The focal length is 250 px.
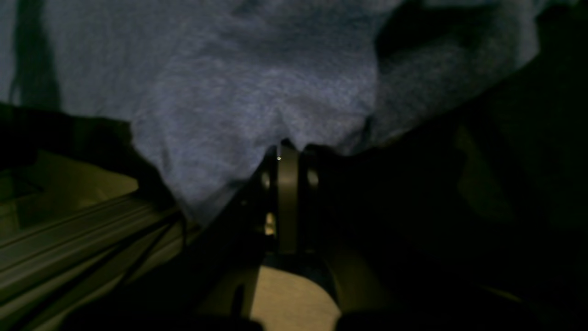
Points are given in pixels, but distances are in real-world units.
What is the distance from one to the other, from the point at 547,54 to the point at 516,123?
2.4cm

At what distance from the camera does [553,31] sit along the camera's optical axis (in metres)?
0.085

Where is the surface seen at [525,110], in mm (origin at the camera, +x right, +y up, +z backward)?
(86, 21, -93)

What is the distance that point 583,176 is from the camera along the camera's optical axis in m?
0.092

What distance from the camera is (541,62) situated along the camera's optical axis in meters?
0.087

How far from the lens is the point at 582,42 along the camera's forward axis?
0.083m

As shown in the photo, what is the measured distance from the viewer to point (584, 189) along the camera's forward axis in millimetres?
93

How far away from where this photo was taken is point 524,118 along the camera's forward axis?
9.3 cm

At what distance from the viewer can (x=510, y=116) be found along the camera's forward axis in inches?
3.69

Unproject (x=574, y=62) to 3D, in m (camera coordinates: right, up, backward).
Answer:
(0.097, 0.036, -0.085)

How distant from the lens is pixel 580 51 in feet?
0.275

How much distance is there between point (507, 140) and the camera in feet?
0.317

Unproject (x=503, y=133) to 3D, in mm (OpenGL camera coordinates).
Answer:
(81, 12, -96)
